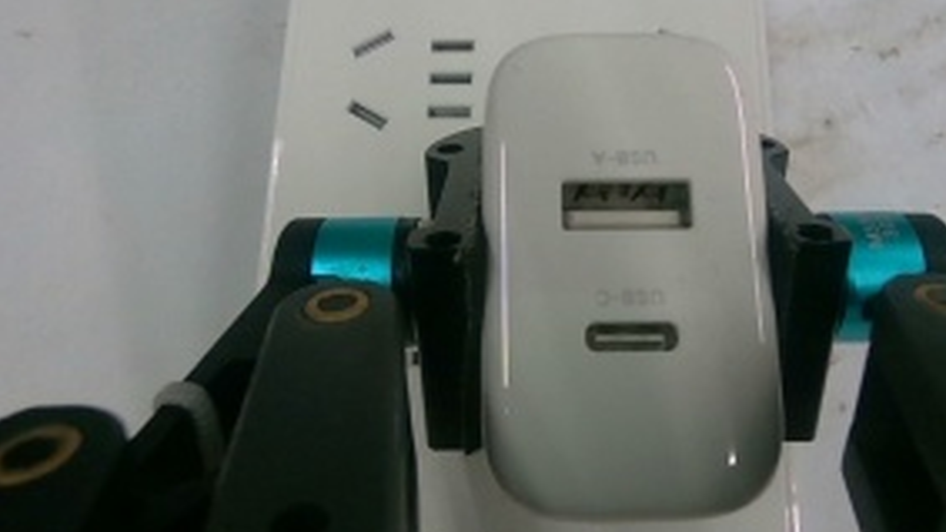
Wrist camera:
Prompt: Across, is the white plug adapter bigger than 18 millimeters? True or false?
Response: true

Prompt: What is the real-world size of the white plug adapter at its longest? Measure in mm. Reply in plain English.
Response: Probably 59 millimeters.

Prompt: Could you estimate how far the white plug adapter is from the camera? Measure in mm. Reply in plain English.
Response: Somewhere near 83 millimeters.

